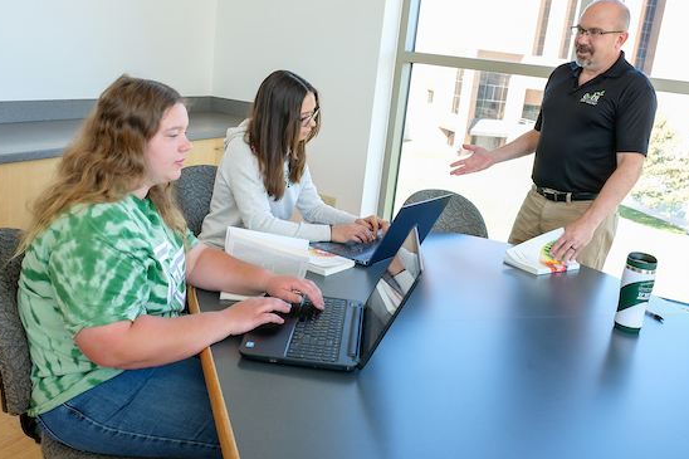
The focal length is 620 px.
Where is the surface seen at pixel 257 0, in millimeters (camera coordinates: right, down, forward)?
(-498, -1304, 3530)

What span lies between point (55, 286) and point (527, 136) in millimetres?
2157

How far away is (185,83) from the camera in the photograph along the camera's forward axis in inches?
143

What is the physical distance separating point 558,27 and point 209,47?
199cm

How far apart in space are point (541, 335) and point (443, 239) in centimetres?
78

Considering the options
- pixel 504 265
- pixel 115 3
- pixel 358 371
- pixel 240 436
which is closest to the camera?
pixel 240 436

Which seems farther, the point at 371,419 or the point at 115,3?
the point at 115,3

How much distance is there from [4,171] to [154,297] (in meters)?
1.20

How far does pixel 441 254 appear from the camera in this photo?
6.42 feet

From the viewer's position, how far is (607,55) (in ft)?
7.73

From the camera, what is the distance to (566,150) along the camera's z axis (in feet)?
7.95

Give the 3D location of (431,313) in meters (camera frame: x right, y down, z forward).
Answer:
(0.20, 0.20, 1.46)

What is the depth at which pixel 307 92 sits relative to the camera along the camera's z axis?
6.64 ft

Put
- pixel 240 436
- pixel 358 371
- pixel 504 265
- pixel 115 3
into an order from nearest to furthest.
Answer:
pixel 240 436 < pixel 358 371 < pixel 504 265 < pixel 115 3

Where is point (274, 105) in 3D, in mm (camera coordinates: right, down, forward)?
(-225, -402, 2002)

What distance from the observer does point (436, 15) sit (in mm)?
3366

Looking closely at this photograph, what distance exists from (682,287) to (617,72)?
1.19m

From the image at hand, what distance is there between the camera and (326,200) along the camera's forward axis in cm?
355

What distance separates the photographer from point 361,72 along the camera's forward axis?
10.8 feet

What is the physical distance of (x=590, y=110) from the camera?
92.6 inches

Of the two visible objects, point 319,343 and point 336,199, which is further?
point 336,199

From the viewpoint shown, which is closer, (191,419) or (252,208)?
(191,419)

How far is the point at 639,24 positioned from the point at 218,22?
2302mm
